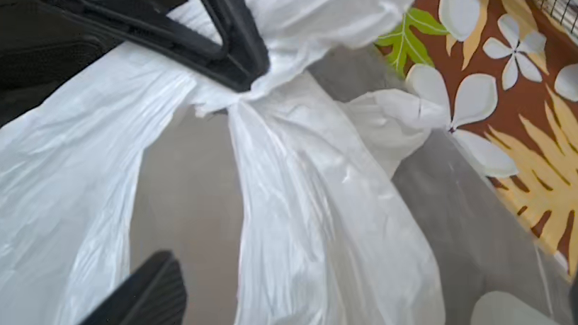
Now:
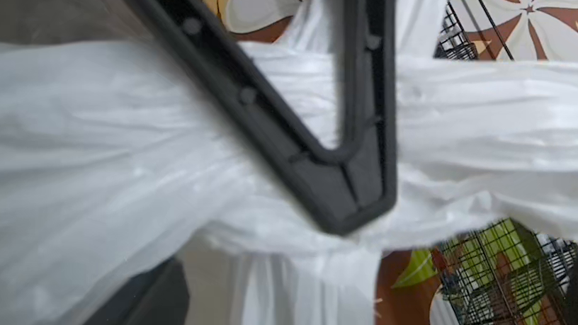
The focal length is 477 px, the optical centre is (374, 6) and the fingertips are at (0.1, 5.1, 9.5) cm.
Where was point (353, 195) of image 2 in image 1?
[242, 70]
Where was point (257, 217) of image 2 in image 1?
[204, 96]
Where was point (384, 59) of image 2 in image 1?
out of view
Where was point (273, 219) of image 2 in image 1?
[212, 94]
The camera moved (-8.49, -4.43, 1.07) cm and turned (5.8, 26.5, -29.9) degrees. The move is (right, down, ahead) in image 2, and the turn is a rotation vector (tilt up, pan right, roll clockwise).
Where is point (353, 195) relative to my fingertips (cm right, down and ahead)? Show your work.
Match in image 1: (242, 70)
Lens distortion: small
Corrected for the turn = (242, 70) rotated by (-5.8, -26.5, 29.9) degrees = (-84, -23)
Shift in x = -84 - 353 = -437 px
Pixels from centre = -84 - 374 = -458 px
Depth = (focal length * move right - pixels from centre * move ahead) / shift = (477 * (-8.49) - (-458) * 1.07) / (-437) = (-4049.73 - (-490.06)) / (-437) = -3559.67 / (-437) = 8.1 cm
Right of the camera ≈ -0.4 cm
Down from the camera ≈ 3.0 cm
Offset = (right, down, depth) - fingertips = (-0.4, 3.0, 8.1) - (0.1, 5.1, 9.5) = (-0.5, -2.1, -1.4) cm
If I closed now, would that point be between the fingertips? no
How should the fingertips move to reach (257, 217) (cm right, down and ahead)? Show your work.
Match in image 1: (204, 96)
Lens distortion: small
Corrected for the turn = (204, 96) rotated by (-5.8, -26.5, 29.9) degrees = (-170, -20)
Shift in x = -170 - 257 = -427 px
Pixels from centre = -170 - 374 = -544 px
Depth = (focal length * move right - pixels from centre * move ahead) / shift = (477 * (-8.49) - (-544) * 1.07) / (-427) = (-4049.73 - (-582.08)) / (-427) = -3467.65 / (-427) = 8.1 cm
Right of the camera ≈ -2.0 cm
Down from the camera ≈ 3.3 cm
Offset = (right, down, depth) - fingertips = (-2.0, 3.3, 8.1) - (0.1, 5.1, 9.5) = (-2.1, -1.8, -1.4) cm
If I closed now, would that point be between the fingertips? no
